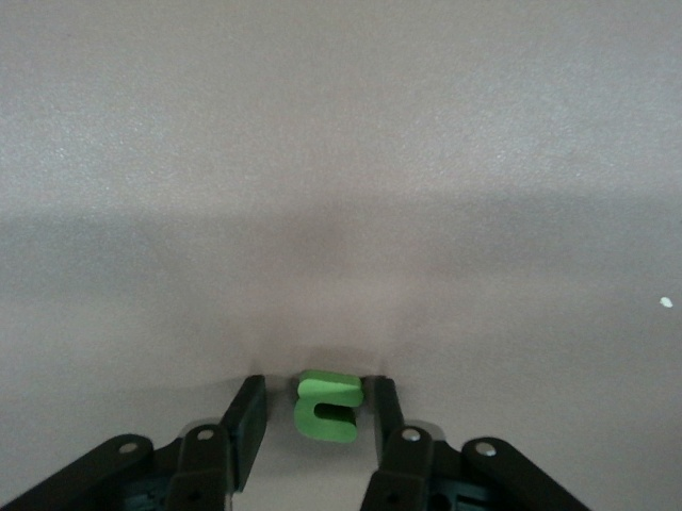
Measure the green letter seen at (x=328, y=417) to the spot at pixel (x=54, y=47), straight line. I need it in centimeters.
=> 15.6
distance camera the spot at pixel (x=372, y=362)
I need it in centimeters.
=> 15.6
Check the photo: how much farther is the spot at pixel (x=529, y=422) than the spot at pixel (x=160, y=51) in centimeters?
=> 2.6
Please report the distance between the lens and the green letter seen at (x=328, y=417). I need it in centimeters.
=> 14.9
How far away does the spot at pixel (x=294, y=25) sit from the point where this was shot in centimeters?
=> 13.7
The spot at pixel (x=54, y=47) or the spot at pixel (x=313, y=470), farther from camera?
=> spot at pixel (x=313, y=470)
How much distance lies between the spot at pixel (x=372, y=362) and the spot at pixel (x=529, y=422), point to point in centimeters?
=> 6.8
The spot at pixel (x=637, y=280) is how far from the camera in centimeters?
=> 15.5
